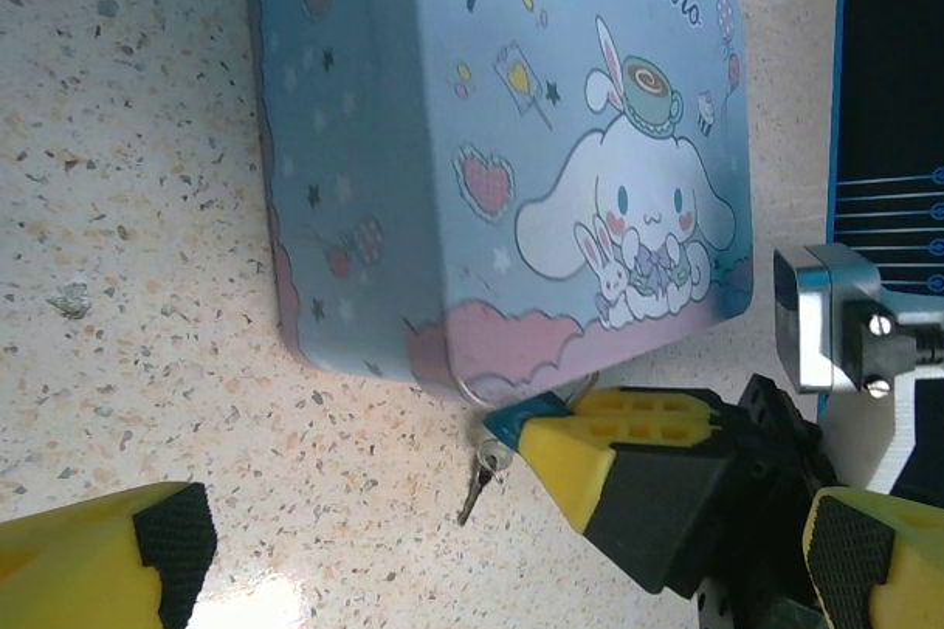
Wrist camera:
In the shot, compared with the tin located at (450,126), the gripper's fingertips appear lower.
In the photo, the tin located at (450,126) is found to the left of the gripper.
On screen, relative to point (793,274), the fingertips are lower.
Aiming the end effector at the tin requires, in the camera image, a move up.
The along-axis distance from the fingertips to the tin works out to 2.5 inches.
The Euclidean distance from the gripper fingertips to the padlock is 5.4 inches.
